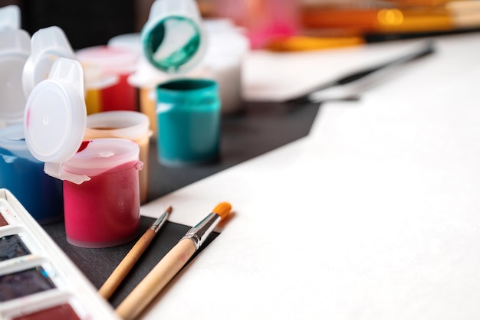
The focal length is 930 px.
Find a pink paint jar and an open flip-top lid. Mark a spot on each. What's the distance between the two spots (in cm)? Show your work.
Pink paint jar: at (83, 161), depth ≈ 34.8 cm
Open flip-top lid: at (57, 119), depth ≈ 33.5 cm
Offset across the image ≈ 1.7 cm
Depth offset = 34.8 - 33.5 = 1.3 cm
Distance = sqrt(offset across the image^2 + depth offset^2) = sqrt(1.7^2 + 1.3^2) = 2.1 cm
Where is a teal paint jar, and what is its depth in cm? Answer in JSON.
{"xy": [188, 122], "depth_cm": 43.8}
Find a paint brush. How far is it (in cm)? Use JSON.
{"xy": [132, 256], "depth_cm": 34.0}
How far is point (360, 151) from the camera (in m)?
0.46
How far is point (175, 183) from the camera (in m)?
0.42
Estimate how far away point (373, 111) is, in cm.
53.5
